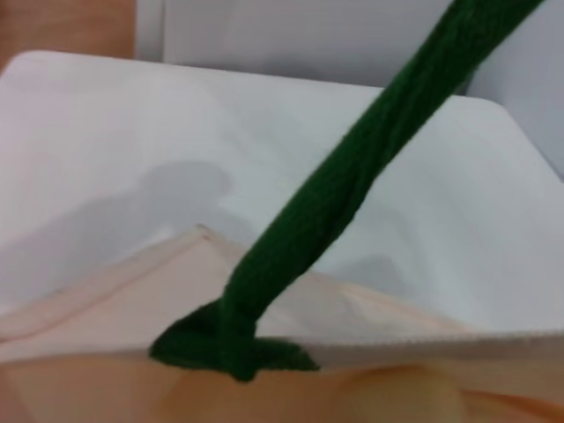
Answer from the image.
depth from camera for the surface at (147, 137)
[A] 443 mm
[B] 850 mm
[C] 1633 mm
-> [A] 443 mm
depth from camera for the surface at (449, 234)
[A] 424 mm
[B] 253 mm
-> [A] 424 mm
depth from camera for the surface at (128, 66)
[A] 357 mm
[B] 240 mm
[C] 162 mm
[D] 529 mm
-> [D] 529 mm
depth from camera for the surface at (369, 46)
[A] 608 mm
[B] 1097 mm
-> [A] 608 mm
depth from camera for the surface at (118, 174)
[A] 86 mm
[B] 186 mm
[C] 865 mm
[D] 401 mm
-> [D] 401 mm
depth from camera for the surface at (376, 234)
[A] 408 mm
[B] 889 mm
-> [A] 408 mm
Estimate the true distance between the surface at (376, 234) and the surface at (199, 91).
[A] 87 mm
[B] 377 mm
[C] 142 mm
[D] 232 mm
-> [D] 232 mm
